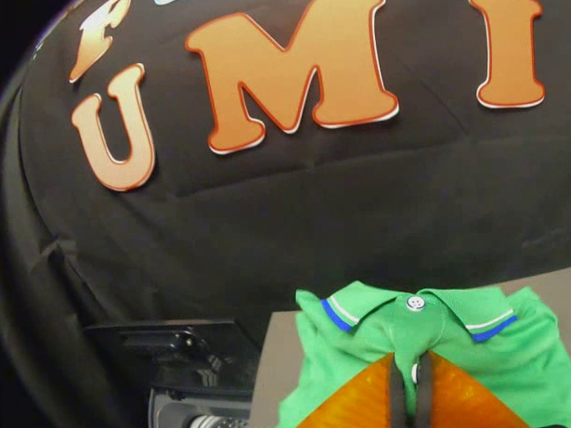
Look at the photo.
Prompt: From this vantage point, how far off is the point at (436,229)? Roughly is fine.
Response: ~59 cm.

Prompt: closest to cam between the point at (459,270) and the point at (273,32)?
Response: The point at (273,32).

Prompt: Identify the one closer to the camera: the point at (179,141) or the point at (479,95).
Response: The point at (479,95).

